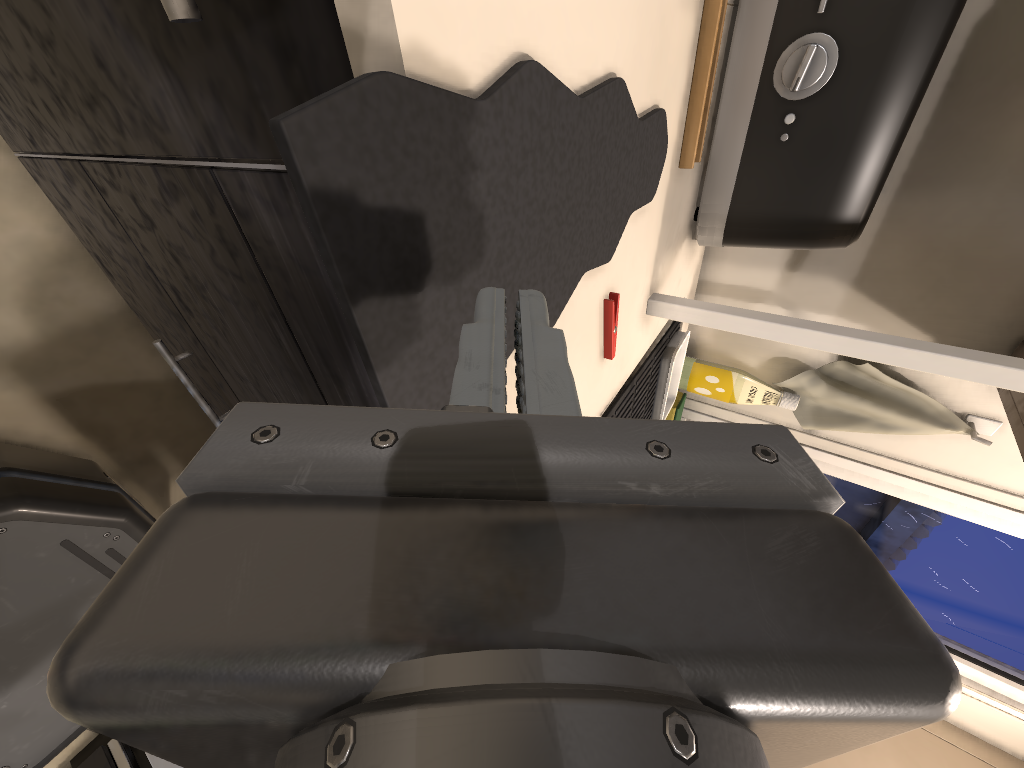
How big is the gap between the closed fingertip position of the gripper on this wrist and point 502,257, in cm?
5.7

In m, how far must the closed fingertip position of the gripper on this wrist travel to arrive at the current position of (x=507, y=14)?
0.129

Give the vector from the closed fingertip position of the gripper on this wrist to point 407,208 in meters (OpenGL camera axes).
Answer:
(-0.038, 0.036, 0.013)

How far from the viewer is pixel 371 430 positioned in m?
0.073

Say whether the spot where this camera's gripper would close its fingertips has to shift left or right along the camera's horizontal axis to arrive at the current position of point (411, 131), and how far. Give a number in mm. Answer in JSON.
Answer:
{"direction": "left", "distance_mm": 35}

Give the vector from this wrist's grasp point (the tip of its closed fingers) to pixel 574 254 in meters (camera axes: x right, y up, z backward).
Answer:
(0.044, 0.059, -0.112)

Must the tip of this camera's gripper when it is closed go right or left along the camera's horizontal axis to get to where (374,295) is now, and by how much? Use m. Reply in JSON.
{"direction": "left", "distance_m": 0.050}

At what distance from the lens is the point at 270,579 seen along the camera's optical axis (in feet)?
0.166

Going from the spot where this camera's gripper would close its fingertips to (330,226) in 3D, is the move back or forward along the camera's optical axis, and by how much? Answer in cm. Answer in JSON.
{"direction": "back", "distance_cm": 3.6}

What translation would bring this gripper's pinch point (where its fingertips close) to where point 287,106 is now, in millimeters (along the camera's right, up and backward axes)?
(-114, 112, -42)

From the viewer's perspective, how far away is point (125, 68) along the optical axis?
0.272 m

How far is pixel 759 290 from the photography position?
701mm

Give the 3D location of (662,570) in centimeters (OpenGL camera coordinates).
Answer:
(2.1, -2.6, -5.5)

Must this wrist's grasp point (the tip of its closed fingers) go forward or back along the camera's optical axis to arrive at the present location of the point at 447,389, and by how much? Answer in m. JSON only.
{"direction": "forward", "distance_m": 0.039}

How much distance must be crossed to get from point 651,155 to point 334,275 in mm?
316

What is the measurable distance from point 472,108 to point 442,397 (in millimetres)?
125

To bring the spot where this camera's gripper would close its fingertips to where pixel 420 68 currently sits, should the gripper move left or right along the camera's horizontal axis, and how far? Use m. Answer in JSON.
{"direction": "left", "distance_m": 0.032}

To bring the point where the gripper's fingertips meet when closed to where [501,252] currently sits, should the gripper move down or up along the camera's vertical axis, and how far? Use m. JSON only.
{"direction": "up", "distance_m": 0.038}

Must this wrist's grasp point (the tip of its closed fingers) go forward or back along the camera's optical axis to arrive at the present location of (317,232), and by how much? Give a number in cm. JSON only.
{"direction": "back", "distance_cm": 3.6}

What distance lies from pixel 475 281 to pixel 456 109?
0.069 meters
